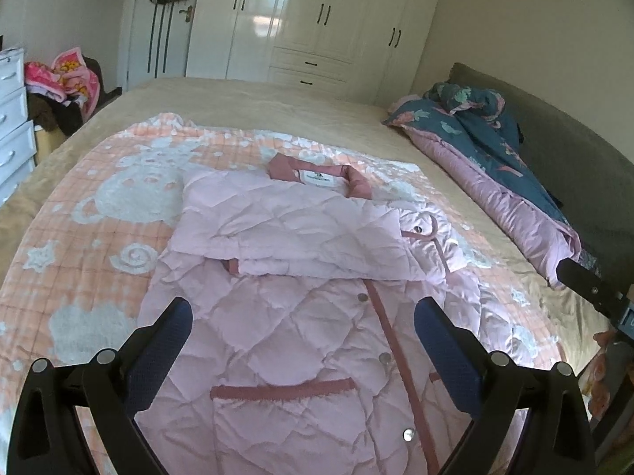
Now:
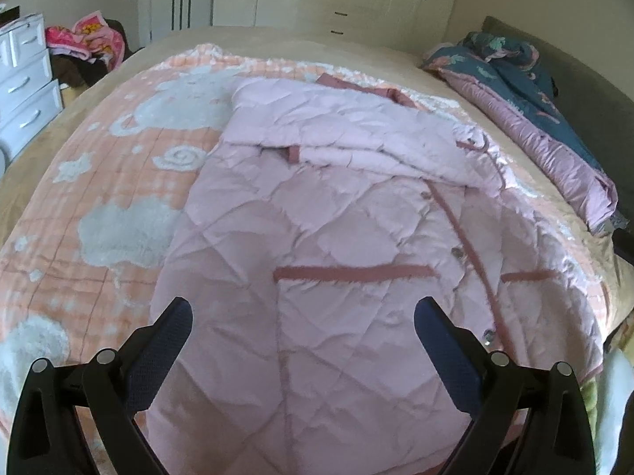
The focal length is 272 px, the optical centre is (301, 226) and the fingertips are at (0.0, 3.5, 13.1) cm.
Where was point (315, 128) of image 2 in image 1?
[254, 242]
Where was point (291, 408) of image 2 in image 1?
out of view
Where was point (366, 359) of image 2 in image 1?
[284, 462]
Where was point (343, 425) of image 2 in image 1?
out of view
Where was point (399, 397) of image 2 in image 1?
out of view
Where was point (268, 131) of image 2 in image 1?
[209, 243]
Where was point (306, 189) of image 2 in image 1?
[243, 306]
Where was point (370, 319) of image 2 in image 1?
[288, 431]
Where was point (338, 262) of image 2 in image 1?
[265, 381]
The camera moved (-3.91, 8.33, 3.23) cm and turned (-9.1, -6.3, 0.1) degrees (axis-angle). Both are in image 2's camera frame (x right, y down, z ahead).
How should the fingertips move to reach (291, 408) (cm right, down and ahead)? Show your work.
Same point in image 1: out of view, so can't triangulate
Depth by eye ≈ 14.3 cm
Right of the camera ≈ -0.6 cm
Down from the camera ≈ 11.4 cm
From the fingertips = (right, down, depth) - fingertips = (-0.6, 11.4, 14.3) - (0.0, 3.5, 13.1) = (-0.6, 7.9, 1.2) cm
Between the fingers? no
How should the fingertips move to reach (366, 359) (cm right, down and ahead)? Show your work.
Same point in image 1: (284, 462)
Lens distortion: too large to triangulate
Depth by eye ≈ 16.8 cm
Right of the camera ≈ 4.5 cm
Down from the camera ≈ 9.2 cm
From the fingertips = (right, down, depth) - fingertips = (4.5, 9.2, 16.8) - (0.0, 3.5, 13.1) = (4.5, 5.7, 3.7) cm
Between the fingers? no
